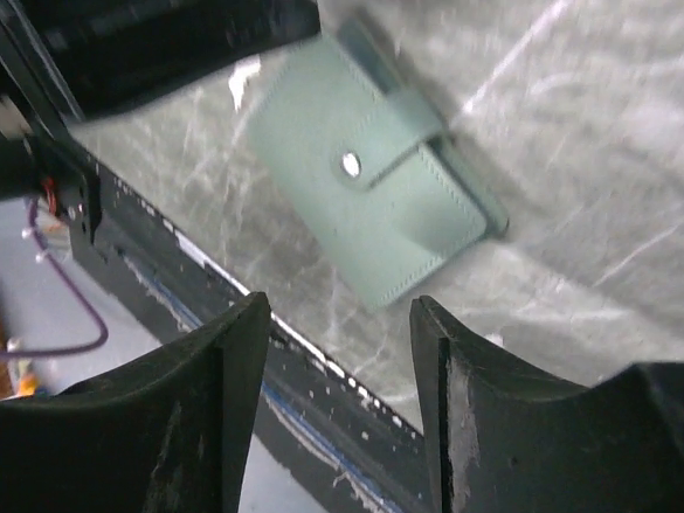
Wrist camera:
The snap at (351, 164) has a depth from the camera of 7.2 inches.
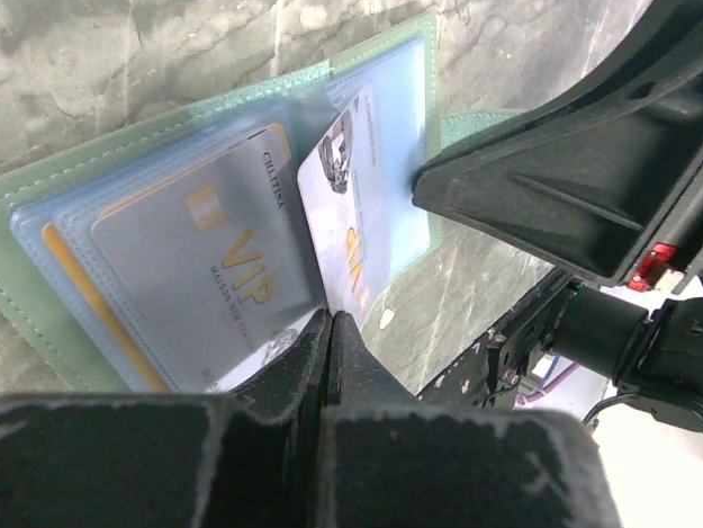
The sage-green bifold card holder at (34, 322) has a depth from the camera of 4.2 inches.
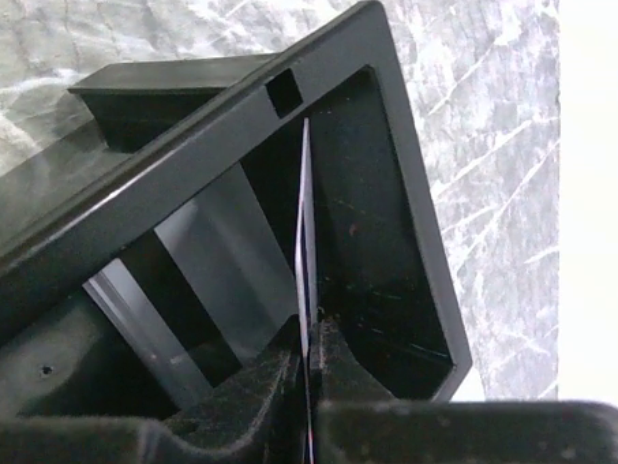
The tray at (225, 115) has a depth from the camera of 3.5 inches.
